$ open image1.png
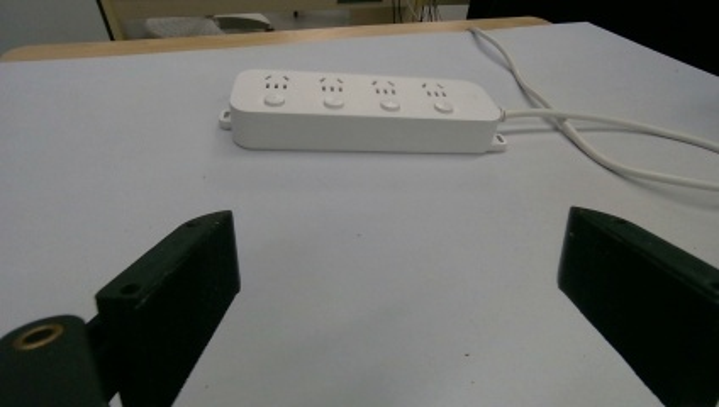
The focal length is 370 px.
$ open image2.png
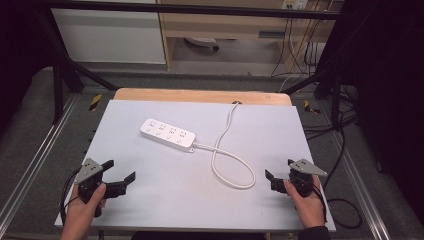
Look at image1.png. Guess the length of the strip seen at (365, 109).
19.7 cm
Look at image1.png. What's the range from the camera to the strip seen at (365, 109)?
26.6 cm
